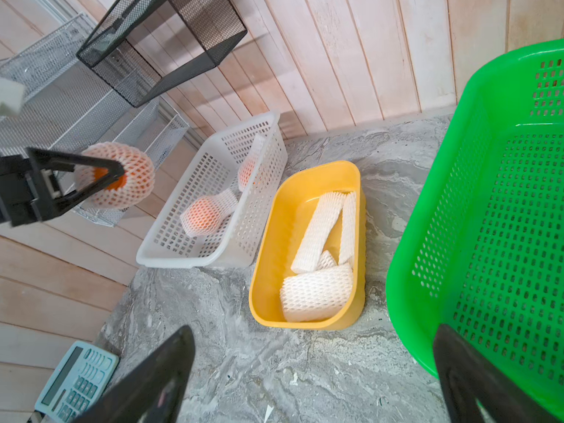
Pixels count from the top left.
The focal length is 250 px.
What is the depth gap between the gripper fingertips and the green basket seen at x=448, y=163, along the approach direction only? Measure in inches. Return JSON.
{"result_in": 8.1}
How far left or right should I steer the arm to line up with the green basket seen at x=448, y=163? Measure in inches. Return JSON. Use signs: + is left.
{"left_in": -5.8}
